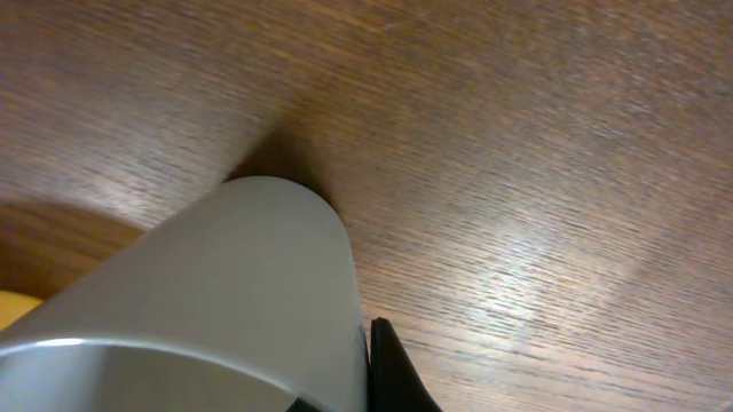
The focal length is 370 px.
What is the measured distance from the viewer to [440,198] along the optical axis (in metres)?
0.129

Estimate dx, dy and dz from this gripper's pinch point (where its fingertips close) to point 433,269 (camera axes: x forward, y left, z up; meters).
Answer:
(0.049, -0.027, 0.010)

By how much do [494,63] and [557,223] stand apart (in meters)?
0.062

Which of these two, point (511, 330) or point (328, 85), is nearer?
point (328, 85)

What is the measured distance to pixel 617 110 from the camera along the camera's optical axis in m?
0.111

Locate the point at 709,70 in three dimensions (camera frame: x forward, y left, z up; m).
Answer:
(0.105, -0.097, 0.039)

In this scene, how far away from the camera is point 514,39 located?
10.3cm

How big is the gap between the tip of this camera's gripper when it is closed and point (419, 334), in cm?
7.4

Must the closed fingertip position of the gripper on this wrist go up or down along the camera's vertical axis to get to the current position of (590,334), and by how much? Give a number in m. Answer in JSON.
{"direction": "down", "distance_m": 0.021}

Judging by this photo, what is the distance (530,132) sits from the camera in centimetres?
11.6

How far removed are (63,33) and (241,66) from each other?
51 mm

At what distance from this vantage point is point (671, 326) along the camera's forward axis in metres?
0.154

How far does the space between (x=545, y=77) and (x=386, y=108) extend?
0.155 ft

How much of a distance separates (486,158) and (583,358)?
0.369ft

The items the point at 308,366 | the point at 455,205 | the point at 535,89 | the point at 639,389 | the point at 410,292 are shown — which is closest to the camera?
the point at 308,366

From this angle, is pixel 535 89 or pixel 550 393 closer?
pixel 535 89

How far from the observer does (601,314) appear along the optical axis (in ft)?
0.500

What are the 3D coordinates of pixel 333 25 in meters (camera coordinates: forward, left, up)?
(0.103, 0.009, 0.051)

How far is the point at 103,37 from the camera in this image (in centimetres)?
10.7

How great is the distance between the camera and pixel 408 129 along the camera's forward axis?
0.117 m

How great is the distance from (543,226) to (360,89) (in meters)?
0.080

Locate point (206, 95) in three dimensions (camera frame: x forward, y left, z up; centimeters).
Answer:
(11.4, 4.9, 3.4)

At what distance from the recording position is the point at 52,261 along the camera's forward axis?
0.489 feet

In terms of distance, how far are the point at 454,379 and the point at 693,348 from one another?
104mm

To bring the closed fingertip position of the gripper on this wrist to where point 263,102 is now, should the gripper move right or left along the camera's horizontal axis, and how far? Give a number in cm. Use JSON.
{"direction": "left", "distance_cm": 3.1}

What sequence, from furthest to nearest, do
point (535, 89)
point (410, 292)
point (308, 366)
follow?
point (410, 292)
point (535, 89)
point (308, 366)

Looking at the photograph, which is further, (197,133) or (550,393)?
(550,393)
